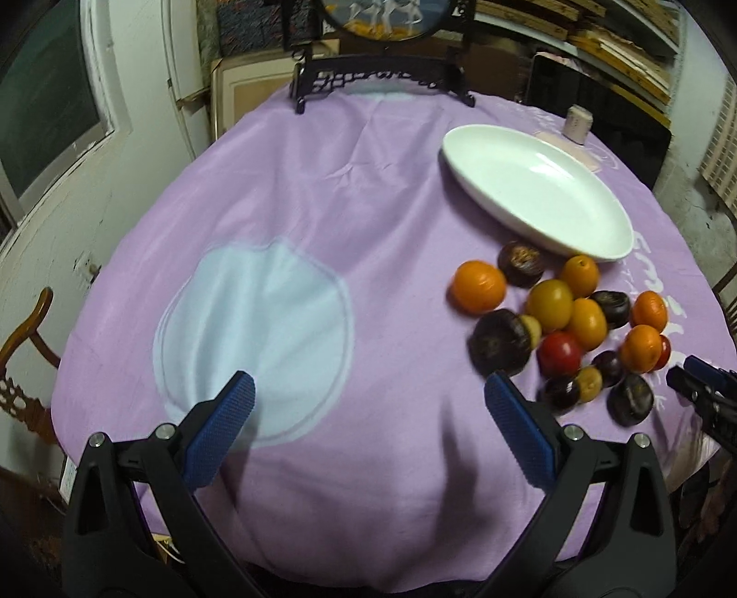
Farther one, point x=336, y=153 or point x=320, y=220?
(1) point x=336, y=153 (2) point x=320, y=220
(1)

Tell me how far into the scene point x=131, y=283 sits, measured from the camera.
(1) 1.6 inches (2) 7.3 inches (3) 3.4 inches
(2)

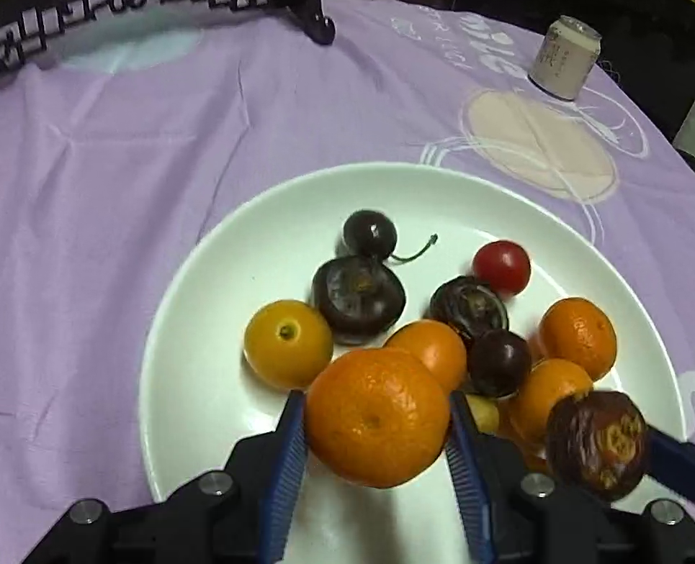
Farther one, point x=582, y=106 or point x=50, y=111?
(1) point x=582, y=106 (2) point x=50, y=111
(1)

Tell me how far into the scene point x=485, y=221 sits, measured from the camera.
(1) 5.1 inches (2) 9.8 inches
(2)

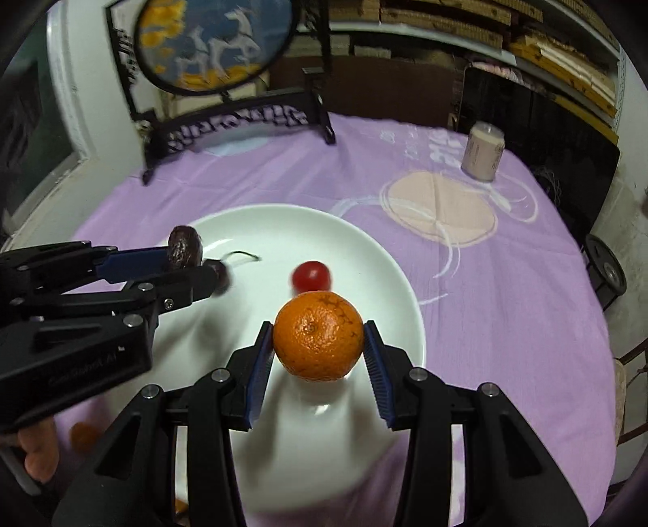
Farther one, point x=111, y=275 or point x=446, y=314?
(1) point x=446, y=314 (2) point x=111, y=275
(1)

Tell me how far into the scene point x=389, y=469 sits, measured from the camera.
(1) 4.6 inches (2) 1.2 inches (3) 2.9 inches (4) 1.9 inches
(1)

